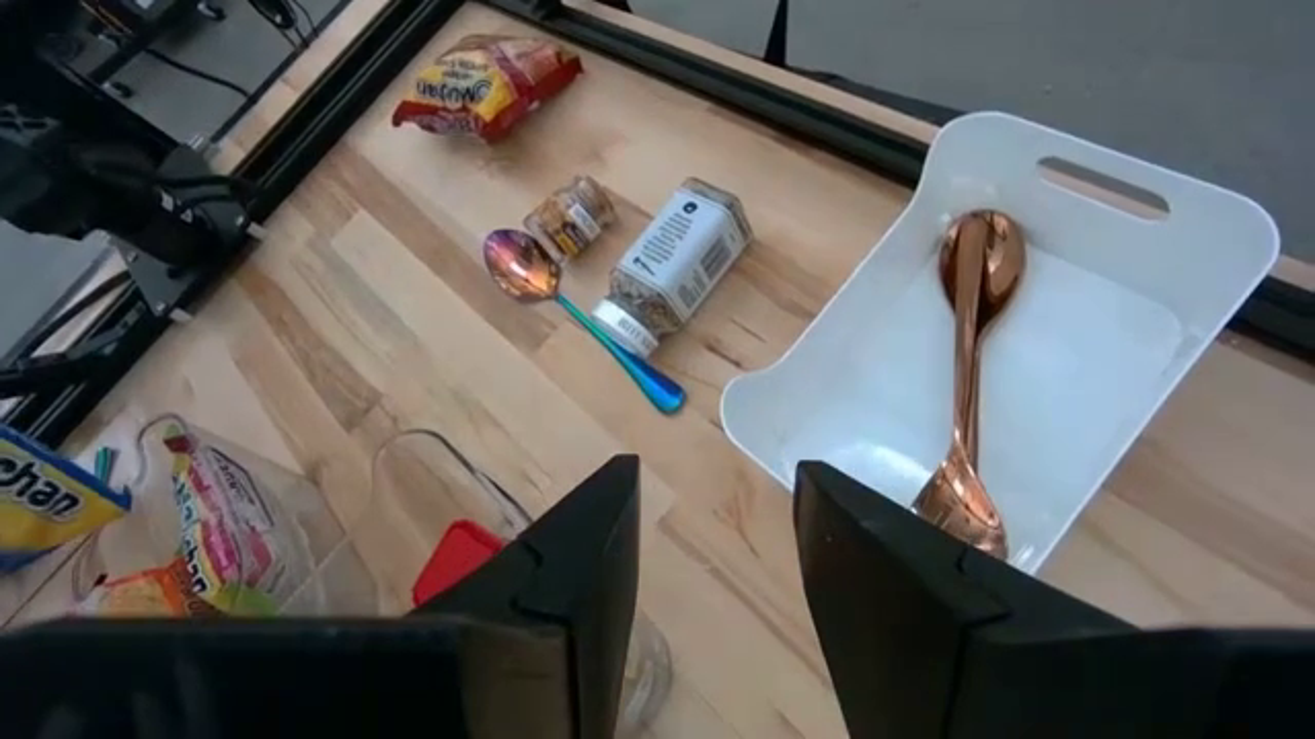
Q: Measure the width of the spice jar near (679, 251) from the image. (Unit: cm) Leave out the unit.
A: 5.5
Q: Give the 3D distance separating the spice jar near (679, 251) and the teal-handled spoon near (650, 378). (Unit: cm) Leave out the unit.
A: 7.9
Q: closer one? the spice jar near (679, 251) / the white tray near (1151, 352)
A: white tray
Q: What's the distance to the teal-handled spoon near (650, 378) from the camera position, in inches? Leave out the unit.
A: 16.1
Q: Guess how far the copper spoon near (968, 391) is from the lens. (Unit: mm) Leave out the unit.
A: 320
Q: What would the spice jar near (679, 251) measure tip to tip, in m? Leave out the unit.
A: 0.109
